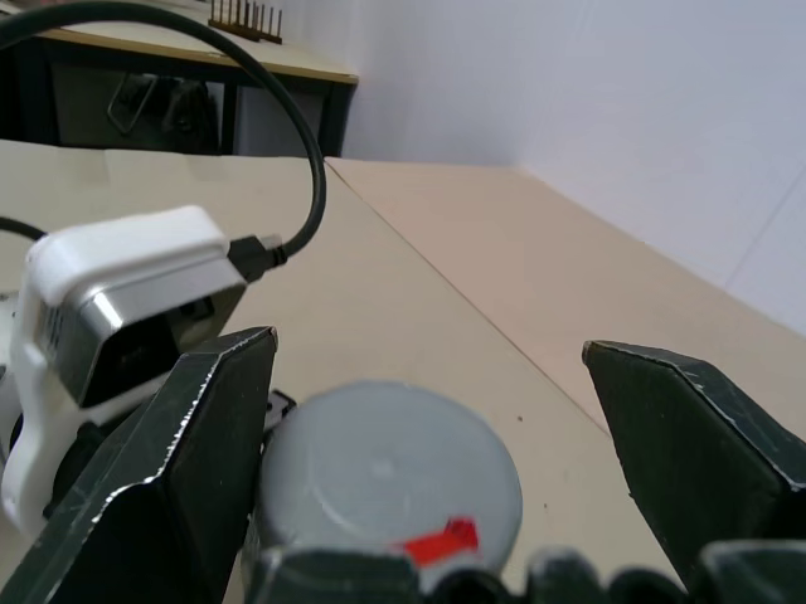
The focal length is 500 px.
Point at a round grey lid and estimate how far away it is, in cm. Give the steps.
Position in the image: (375, 462)
Edge pixels: (264, 456), (519, 486)
Size in the image = sqrt((519 - 264)^2 + (486 - 456)^2) = 257 px
Actual size ≈ 4.6 cm
Depth = focal length * actual size / size in the image = 500 * 4.6 / 257 = 8.9 cm
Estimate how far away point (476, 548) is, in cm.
7.7
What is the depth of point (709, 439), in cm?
6.6
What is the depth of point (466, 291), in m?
0.476
